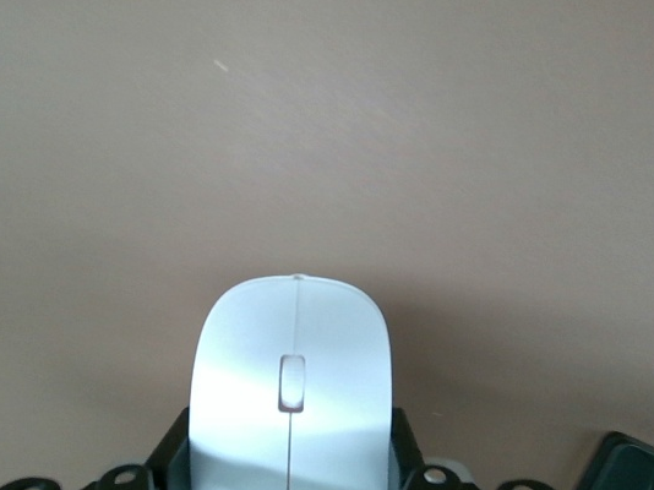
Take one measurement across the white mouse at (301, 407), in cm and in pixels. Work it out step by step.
True span ≈ 5.5 cm
Edge pixels: (190, 407), (391, 407)
Span in pixels = 391 − 190 = 201 px
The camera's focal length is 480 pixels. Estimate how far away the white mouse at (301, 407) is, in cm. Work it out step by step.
Distance from the camera = focal length × true span / span in pixels = 480 × 5.5 / 201 = 13.1 cm
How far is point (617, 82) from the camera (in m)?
0.269
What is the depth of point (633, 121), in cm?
27.1
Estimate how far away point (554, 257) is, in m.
0.285
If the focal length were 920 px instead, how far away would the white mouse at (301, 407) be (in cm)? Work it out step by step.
Distance from the camera = focal length × true span / span in pixels = 920 × 5.5 / 201 = 25.2 cm
